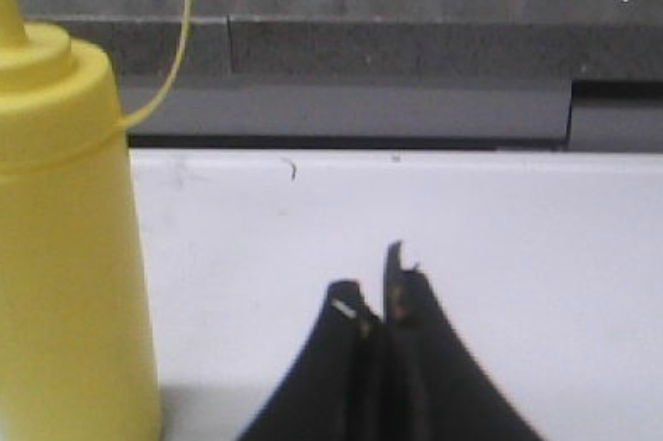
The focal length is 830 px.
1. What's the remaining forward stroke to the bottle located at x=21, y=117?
14.3 cm
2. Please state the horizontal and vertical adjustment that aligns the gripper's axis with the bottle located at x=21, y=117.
11.0 cm left, 2.1 cm down
